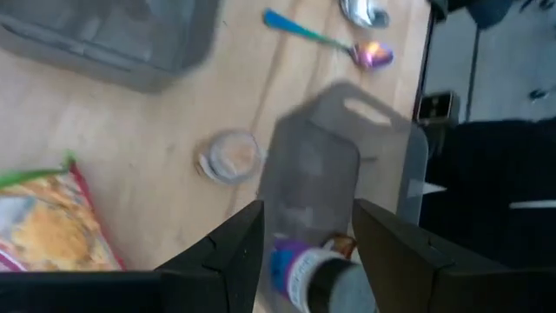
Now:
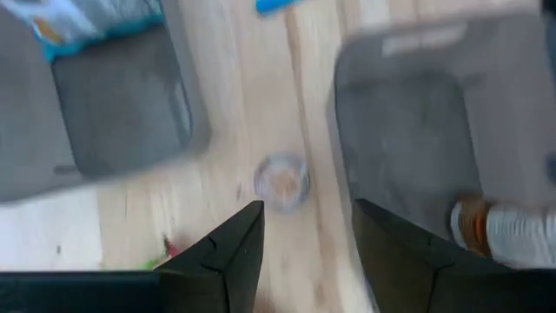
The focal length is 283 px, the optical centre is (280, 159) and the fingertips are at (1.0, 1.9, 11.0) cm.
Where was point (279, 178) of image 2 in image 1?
[241, 147]
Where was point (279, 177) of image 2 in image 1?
[244, 147]
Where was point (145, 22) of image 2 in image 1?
out of view
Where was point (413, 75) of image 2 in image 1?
[338, 135]
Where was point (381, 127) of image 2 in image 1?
[306, 158]
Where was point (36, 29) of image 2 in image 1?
out of view
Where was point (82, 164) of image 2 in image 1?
out of view
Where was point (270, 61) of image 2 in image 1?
[253, 60]
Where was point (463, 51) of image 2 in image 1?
[375, 136]
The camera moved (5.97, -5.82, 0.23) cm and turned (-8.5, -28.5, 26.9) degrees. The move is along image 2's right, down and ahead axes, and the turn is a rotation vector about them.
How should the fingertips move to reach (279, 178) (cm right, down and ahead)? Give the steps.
In image 1: (241, 147)
Lens distortion: small
Corrected for the turn = (241, 147) rotated by (8.5, 28.5, -26.9) degrees = (370, 89)
Parallax in x = 370 - 279 = 91 px
Pixels from centre = 370 - 280 = 90 px
Depth = (focal length × move right - pixels from centre × move ahead) / parallax = (283 × 5.97 - 90 × 0.23) / 91 = (1689.51 - 20.7) / 91 = 1668.81 / 91 = 18.3 cm
Right of the camera = (x - centre x) × depth / focal length = (279 - 280) × 18.3 / 283 = -0.1 cm
Down from the camera = (y - centre y) × depth / focal length = (178 - 159) × 18.3 / 283 = 1.2 cm
Offset = (right, down, depth) - fingertips = (-0.1, 1.2, 18.3) - (1.0, 1.9, 11.0) = (-1.1, -0.7, 7.3) cm
Between the fingers? no
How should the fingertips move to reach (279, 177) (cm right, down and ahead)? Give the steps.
In image 1: (244, 147)
Lens distortion: small
Corrected for the turn = (244, 147) rotated by (8.5, 28.5, -26.9) degrees = (373, 87)
Parallax in x = 373 - 279 = 94 px
Pixels from centre = 373 - 280 = 93 px
Depth = (focal length × move right - pixels from centre × move ahead) / parallax = (283 × 5.97 - 93 × 0.23) / 94 = (1689.51 - 21.39) / 94 = 1668.12 / 94 = 17.7 cm
Right of the camera = (x - centre x) × depth / focal length = (279 - 280) × 17.7 / 283 = -0.1 cm
Down from the camera = (y - centre y) × depth / focal length = (177 - 159) × 17.7 / 283 = 1.1 cm
Offset = (right, down, depth) - fingertips = (-0.1, 1.1, 17.7) - (1.0, 1.9, 11.0) = (-1.1, -0.8, 6.7) cm
Between the fingers? no
